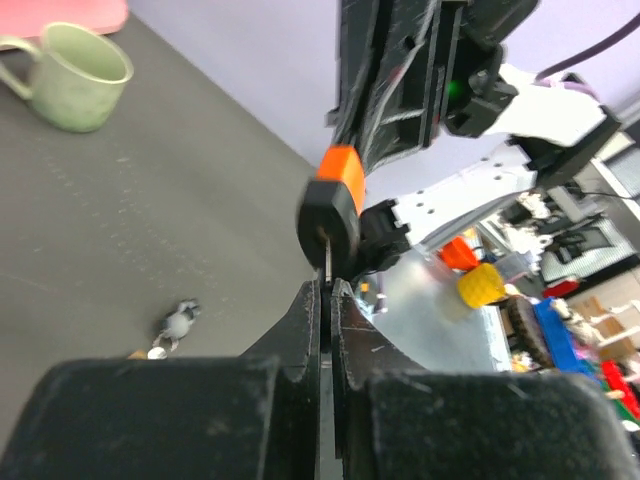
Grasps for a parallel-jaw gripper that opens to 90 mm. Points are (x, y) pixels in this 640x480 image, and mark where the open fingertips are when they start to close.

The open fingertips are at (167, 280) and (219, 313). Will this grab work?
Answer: No

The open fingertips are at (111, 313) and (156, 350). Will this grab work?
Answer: No

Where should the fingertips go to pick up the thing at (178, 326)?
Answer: [[163, 307], [196, 333]]

